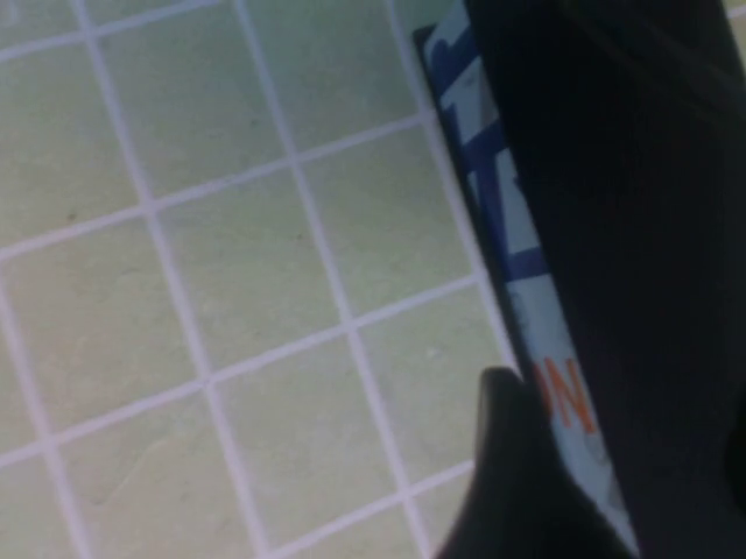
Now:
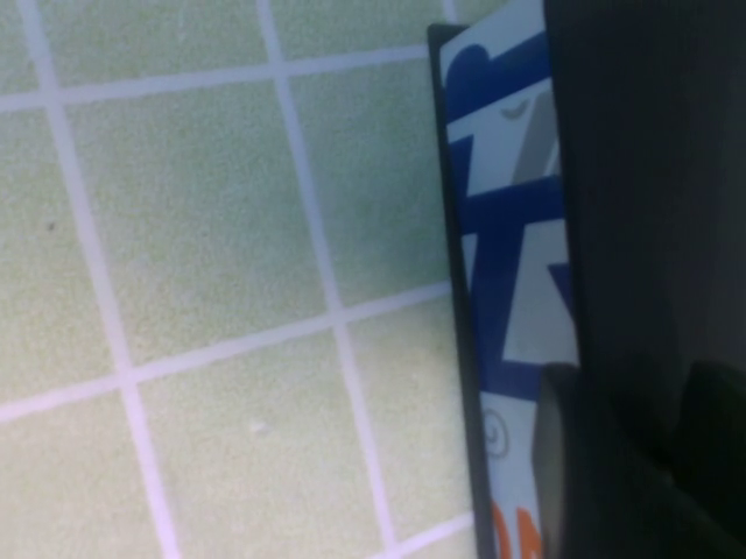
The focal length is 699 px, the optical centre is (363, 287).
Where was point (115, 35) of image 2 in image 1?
[320, 118]
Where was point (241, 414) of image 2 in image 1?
[423, 343]
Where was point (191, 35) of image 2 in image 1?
[364, 108]
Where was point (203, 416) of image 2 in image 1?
[399, 346]
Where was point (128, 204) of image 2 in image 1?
[339, 219]
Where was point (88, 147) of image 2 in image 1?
[313, 188]
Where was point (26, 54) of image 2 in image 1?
[273, 138]
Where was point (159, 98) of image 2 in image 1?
[349, 151]
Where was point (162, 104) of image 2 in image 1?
[352, 154]
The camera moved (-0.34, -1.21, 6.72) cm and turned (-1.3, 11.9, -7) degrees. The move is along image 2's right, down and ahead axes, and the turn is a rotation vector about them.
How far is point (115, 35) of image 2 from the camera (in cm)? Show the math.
In image 1: (320, 118)
Lens distortion: small
Without the rotation = (320, 118) rotated by (1.3, -11.9, 7) degrees = (193, 82)
Parallax in x = 193 - 115 = 78 px
Pixels from centre = 193 - 363 = -170 px
Depth = (focal length × move right - pixels from centre × move ahead) / parallax = (699 × (-0.34) - (-170) × 6.72) / 78 = (-237.66 - (-1142.4)) / 78 = 904.74 / 78 = 11.6 cm
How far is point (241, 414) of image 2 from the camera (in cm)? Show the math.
In image 1: (423, 343)
Lens distortion: small
Without the rotation = (423, 343) rotated by (1.3, -11.9, 7) degrees = (271, 325)
Parallax in y = 325 - 414 = -89 px
Pixels from centre = 325 - 287 = 38 px
Depth = (focal length × move down - pixels from centre × move ahead) / parallax = (699 × (-1.21) - 38 × 6.72) / (-89) = (-845.79 - 255.36) / (-89) = -1101.15 / (-89) = 12.4 cm
